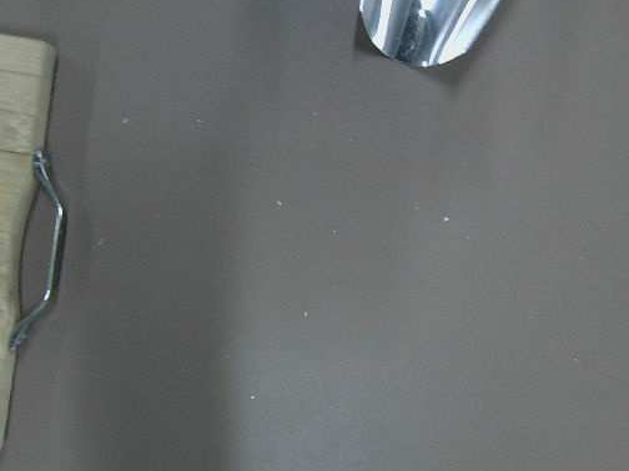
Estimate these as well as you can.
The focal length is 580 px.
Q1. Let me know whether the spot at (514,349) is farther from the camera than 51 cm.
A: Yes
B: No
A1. B

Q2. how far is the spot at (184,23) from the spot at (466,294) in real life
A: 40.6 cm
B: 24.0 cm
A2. B

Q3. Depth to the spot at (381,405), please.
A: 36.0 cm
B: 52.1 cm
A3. A

